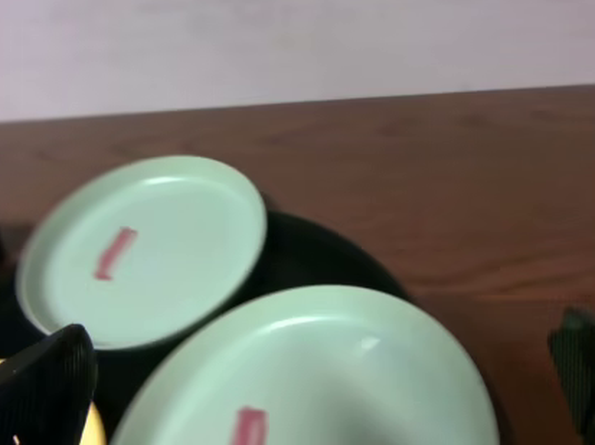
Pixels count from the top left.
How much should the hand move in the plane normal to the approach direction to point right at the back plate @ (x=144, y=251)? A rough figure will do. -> left: 0.13 meters; down: 0.13 meters
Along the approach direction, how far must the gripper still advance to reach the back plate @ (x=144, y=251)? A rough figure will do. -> 0.24 meters
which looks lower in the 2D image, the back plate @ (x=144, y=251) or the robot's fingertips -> the robot's fingertips
